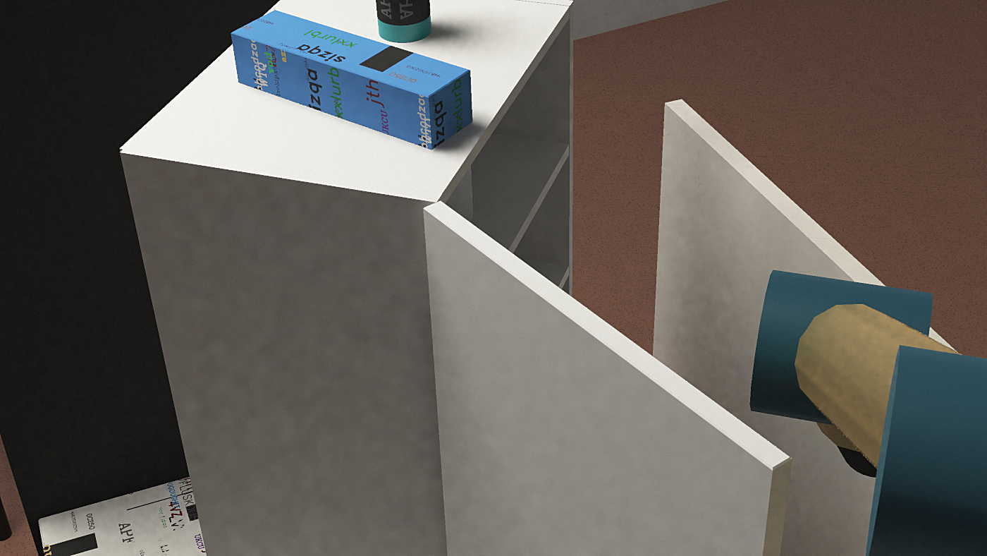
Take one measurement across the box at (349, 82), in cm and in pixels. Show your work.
Physical span: about 6.2 cm
Endpoints: (339, 117), (363, 37)
Span in pixels = sqrt((363 - 339)^2 + (117 - 37)^2) = 84 px
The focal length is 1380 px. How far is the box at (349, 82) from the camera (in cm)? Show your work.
Distance from the camera = focal length * physical span / span in pixels = 1380 * 6.2 / 84 = 101.9 cm
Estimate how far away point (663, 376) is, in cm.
74.9
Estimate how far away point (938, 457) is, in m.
0.559
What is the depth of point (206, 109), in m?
1.013
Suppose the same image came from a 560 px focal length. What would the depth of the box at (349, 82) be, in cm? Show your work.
Distance from the camera = focal length * physical span / span in pixels = 560 * 6.2 / 84 = 41.3 cm
